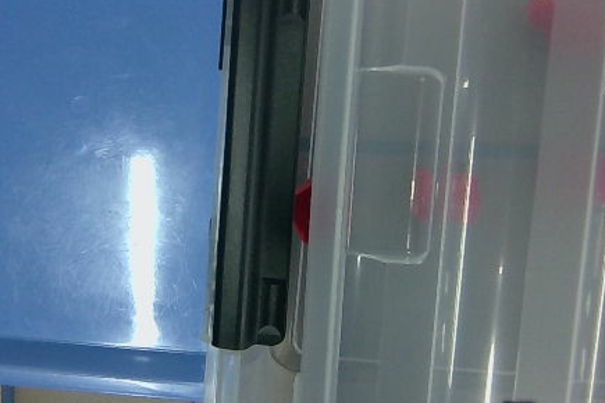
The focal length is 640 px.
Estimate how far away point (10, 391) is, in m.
0.47
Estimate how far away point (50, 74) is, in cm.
44.8
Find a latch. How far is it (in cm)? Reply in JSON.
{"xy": [256, 143], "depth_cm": 27.5}
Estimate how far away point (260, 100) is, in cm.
27.3
